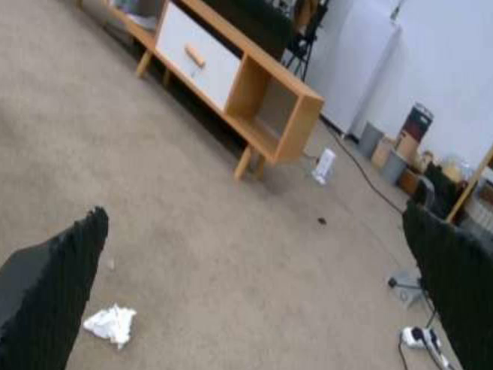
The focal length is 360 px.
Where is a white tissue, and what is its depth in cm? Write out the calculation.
Position in the image: (112, 325)
Opposite edges: (95, 312), (130, 331)
Span in pixels = √((130 − 95)² + (331 − 312)²) = 40 px
Physical span ≈ 7.7 cm
Distance from the camera = focal length × physical span ÷ span in pixels = 360 × 7.7 ÷ 40 = 69.3 cm
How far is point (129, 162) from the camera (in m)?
1.248
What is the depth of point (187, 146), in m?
1.600
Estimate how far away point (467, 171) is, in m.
3.184
